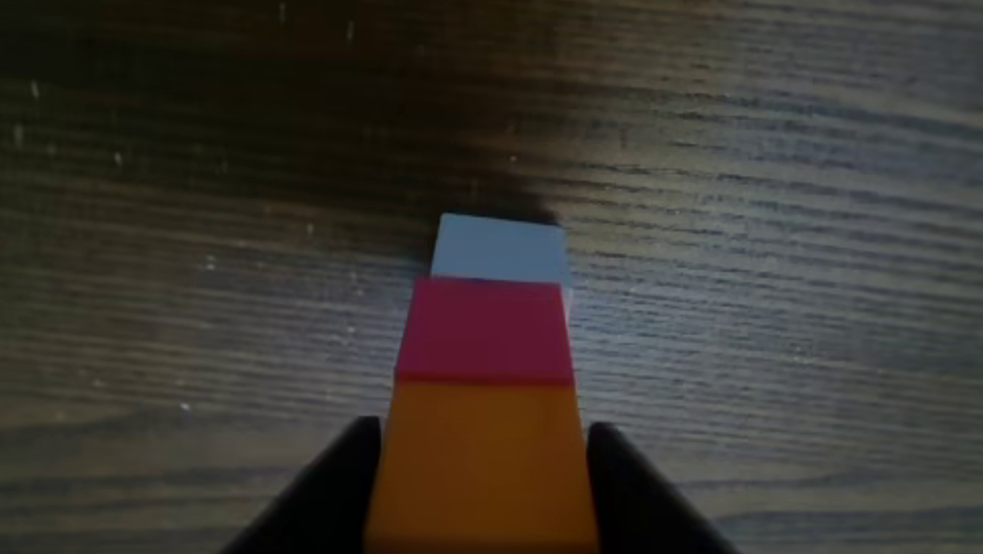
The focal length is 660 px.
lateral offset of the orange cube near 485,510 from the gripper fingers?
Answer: Right: 0.1 inches.
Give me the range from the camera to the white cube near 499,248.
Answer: ~5.2 inches.
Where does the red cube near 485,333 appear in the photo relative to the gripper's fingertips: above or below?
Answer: Above.
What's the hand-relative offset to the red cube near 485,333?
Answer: Right: 0.0 inches / up: 0.5 inches / forward: 0.5 inches.
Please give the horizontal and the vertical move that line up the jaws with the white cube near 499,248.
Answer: Right: 0.1 inches / up: 0.4 inches.
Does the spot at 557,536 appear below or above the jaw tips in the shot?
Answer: Below.
